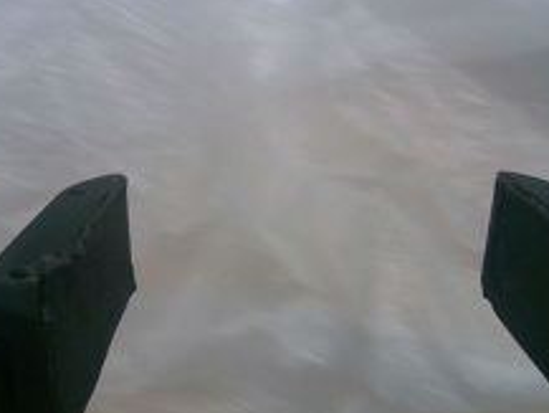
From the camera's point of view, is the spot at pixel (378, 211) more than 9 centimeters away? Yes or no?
Yes.
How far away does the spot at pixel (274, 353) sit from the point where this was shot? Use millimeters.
Approx. 156 millimeters.
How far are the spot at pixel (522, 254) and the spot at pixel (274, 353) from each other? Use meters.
Approx. 0.083 meters.
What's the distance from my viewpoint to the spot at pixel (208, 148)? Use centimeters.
Approx. 19.6 centimeters.
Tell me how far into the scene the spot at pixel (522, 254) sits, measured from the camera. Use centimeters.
Approx. 9.1 centimeters.
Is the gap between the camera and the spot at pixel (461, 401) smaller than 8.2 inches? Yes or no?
Yes.
